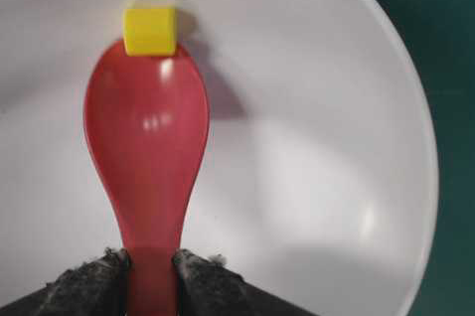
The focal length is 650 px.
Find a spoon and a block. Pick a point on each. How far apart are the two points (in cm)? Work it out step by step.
Spoon: at (157, 166), depth: about 17.5 cm
Block: at (148, 27), depth: about 17.8 cm
Difference across the image: about 3.9 cm
Depth difference = 17.8 - 17.5 = 0.3 cm
Distance = sqrt(difference across the image^2 + depth difference^2) = sqrt(3.9^2 + 0.3^2) = 3.9 cm
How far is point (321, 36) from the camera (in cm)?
17.8
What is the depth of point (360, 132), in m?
0.19
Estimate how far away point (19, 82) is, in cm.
21.1
